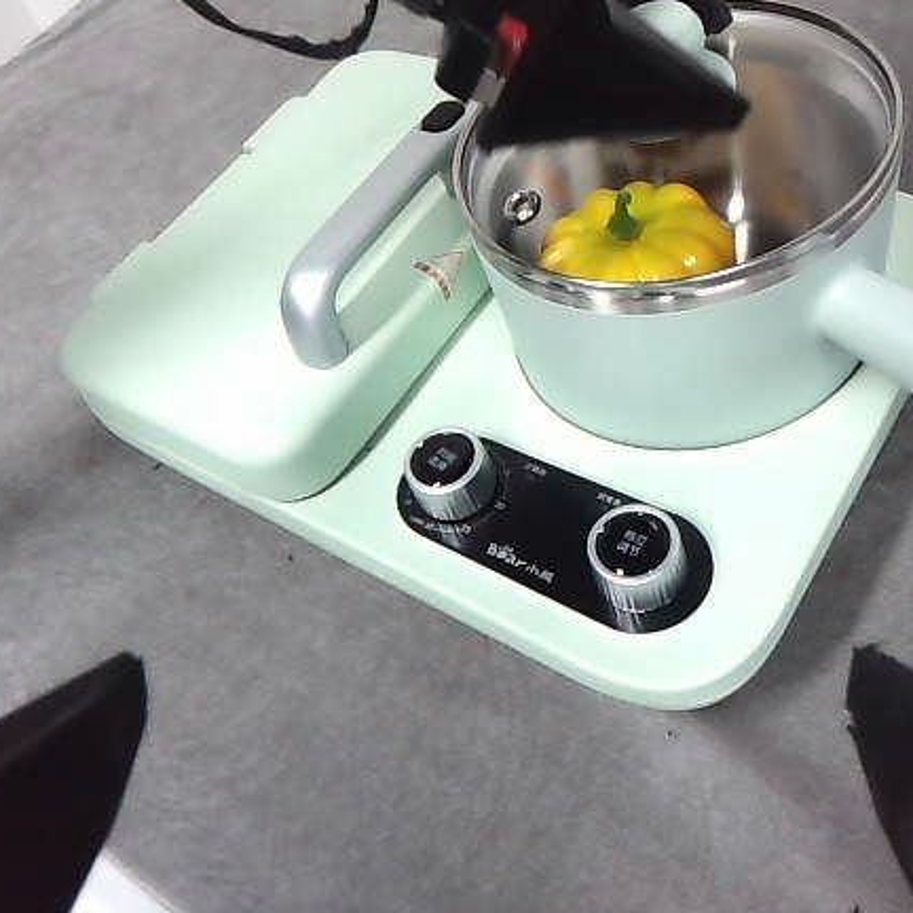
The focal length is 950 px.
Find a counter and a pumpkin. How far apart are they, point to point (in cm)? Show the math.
Counter: at (227, 690), depth ≈ 42.3 cm
Pumpkin: at (641, 235), depth ≈ 37.0 cm
Offset in the image plane ≈ 25.8 cm
Depth offset = 42.3 - 37.0 = 5.3 cm
Straight-line distance = √(offset in the image plane² + depth offset²) = √(25.8² + 5.3²) = 26.3 cm
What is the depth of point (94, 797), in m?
0.110
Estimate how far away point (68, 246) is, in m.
0.653
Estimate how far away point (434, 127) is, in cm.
40.8
